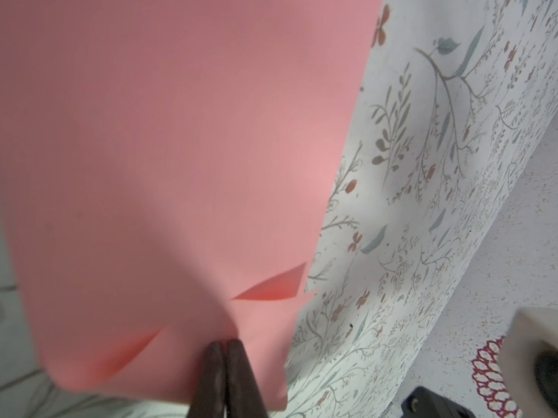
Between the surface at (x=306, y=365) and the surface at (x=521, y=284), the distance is 660 mm.
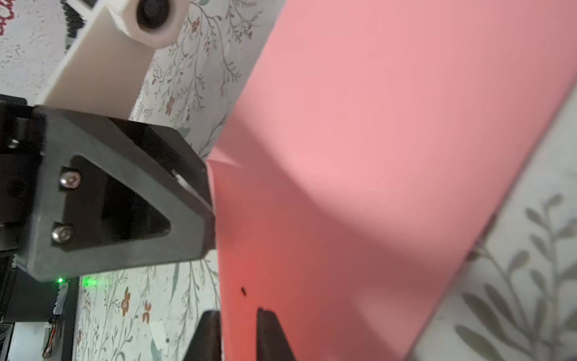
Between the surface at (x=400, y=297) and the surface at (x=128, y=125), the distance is 136 mm.
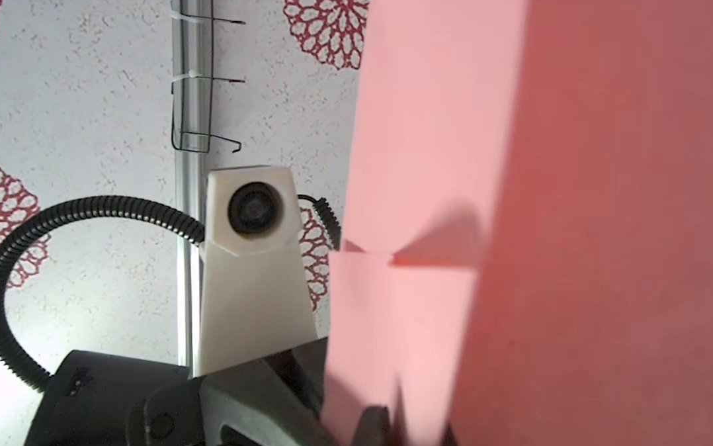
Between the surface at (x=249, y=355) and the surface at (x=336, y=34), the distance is 515 mm.
